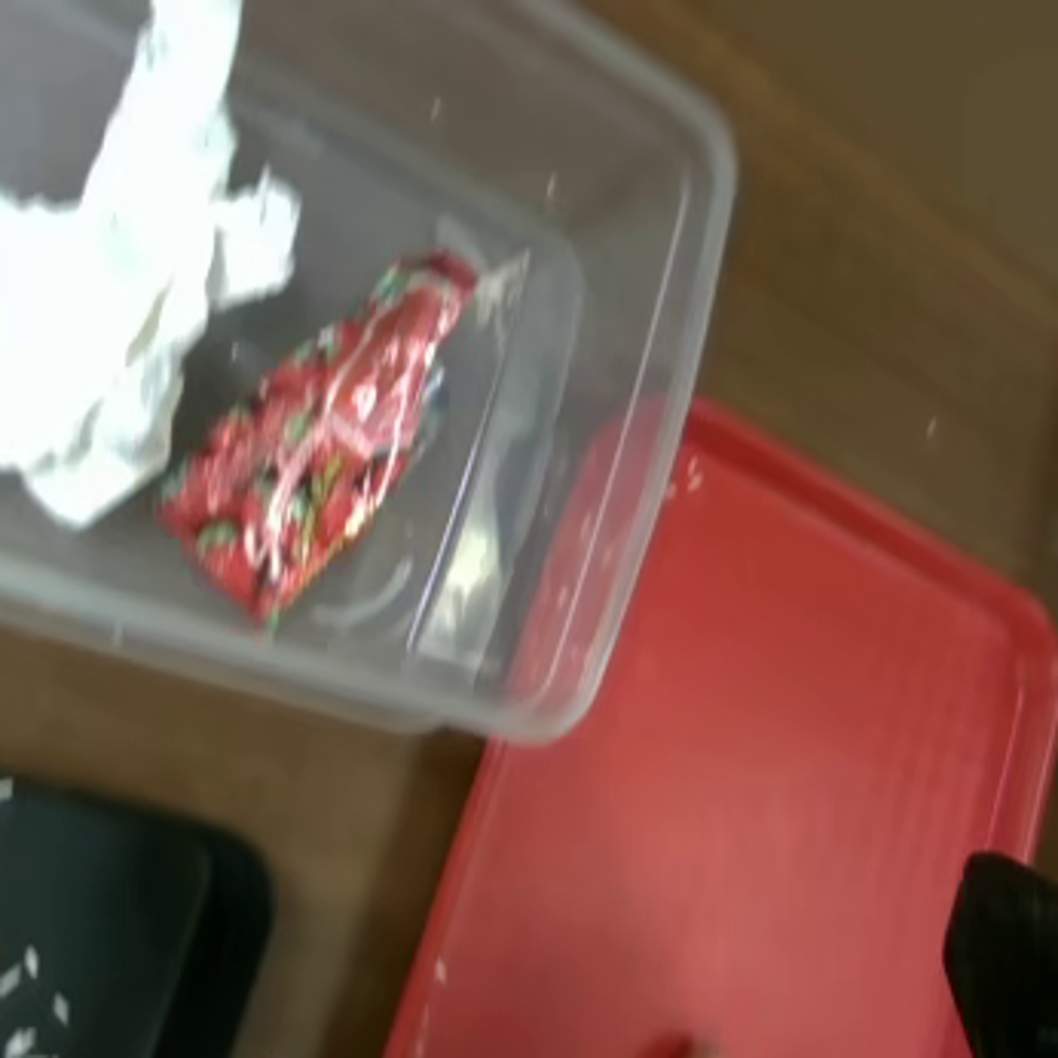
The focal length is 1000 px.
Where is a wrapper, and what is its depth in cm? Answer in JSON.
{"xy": [322, 460], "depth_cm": 31.5}
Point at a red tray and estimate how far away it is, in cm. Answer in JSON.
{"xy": [781, 827], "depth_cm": 41.5}
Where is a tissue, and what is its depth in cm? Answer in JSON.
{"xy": [77, 307], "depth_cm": 25.0}
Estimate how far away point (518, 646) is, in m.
0.330
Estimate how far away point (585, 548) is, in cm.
28.2
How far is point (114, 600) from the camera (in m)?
0.275
